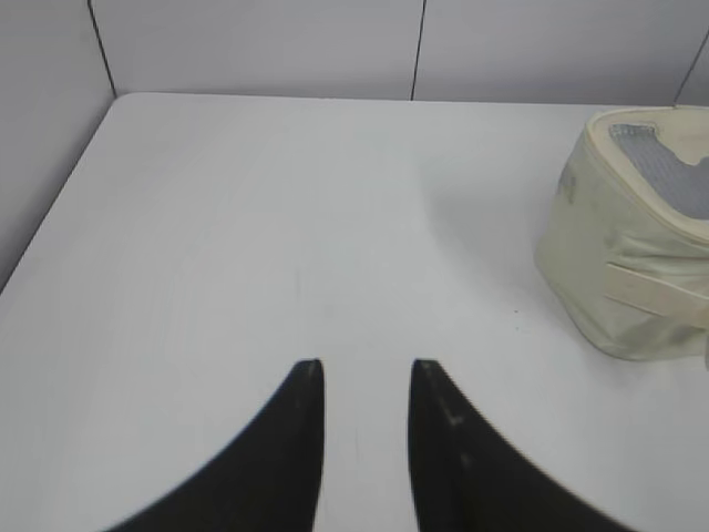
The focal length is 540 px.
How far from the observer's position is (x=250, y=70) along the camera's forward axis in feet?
2.415

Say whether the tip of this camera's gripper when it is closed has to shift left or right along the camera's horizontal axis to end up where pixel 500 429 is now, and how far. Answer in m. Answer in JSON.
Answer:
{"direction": "right", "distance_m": 0.103}

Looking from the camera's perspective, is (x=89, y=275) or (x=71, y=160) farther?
(x=71, y=160)

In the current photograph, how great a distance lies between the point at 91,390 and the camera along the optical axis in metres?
0.416

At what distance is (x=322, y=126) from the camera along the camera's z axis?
689mm

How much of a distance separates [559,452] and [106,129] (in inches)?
23.99

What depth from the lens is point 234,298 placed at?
48.3 centimetres

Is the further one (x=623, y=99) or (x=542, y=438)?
(x=623, y=99)

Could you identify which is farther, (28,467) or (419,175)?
(419,175)

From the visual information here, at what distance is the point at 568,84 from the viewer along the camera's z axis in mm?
780

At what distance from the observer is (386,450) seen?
0.386m

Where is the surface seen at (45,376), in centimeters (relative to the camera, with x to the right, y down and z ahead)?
(-23.8, 9.9, 42.3)

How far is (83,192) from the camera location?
0.587 metres

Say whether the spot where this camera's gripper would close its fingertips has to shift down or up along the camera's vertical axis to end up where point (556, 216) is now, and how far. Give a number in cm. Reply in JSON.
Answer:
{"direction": "up", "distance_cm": 6.2}

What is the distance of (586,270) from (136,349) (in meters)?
0.362

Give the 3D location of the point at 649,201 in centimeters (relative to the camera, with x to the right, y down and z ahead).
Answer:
(19.5, -3.1, 36.4)

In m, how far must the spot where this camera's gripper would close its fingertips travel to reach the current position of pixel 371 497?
0.276

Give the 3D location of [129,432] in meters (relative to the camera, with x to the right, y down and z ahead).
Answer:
(-0.161, 0.132, 0.392)

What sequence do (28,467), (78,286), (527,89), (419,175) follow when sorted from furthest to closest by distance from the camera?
(527,89)
(419,175)
(78,286)
(28,467)

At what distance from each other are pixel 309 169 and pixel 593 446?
39.7 cm

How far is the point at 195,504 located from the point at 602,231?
0.388 meters

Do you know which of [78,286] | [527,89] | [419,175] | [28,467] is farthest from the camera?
[527,89]

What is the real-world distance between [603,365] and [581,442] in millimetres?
76

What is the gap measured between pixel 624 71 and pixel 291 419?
32.72 inches

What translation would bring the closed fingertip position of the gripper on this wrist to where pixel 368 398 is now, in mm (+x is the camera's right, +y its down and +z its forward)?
(8, 79, 295)

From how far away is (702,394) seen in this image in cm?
42.4

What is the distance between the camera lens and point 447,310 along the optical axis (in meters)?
0.478
